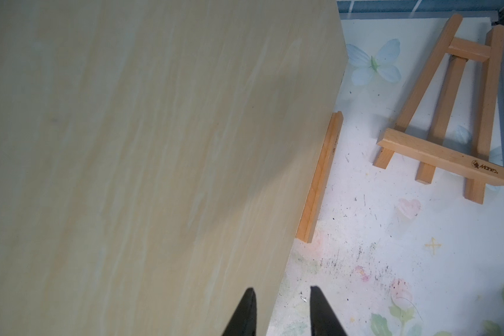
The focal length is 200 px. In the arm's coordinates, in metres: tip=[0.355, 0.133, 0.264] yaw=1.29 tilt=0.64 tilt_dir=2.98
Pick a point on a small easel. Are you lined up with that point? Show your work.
Small easel: at (445, 116)
Where the gripper would land if it went straight down: (291, 241)
Offset right in the image ≈ 0.266 m
Offset up in the image ≈ 0.201 m
Image right, in the arm's axes = (cos(yaw), sin(yaw)) = (cos(1.29), sin(1.29)) = (0.277, 0.961)
Image up, in the arm's axes = (-sin(yaw), cos(yaw)) = (-0.961, 0.277)
Move = offset right × image right + offset up × image up = 0.266 × (0.277, 0.961) + 0.201 × (-0.961, 0.277) = (-0.119, 0.311) m
Goal = tip + move = (0.355, 0.133) + (-0.119, 0.311) = (0.236, 0.444) m
Distance to move = √((-0.119)² + 0.311²) = 0.333 m
Lined up (within 0.02 m)? 0.333 ≥ 0.02, so no
